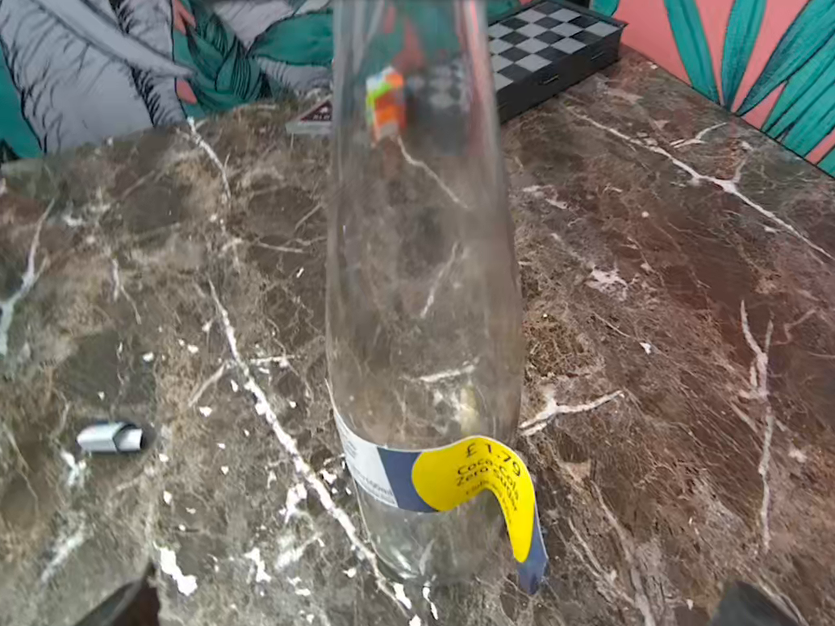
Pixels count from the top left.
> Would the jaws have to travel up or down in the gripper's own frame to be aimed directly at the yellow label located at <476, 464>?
down
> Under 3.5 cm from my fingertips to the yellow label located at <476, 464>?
no
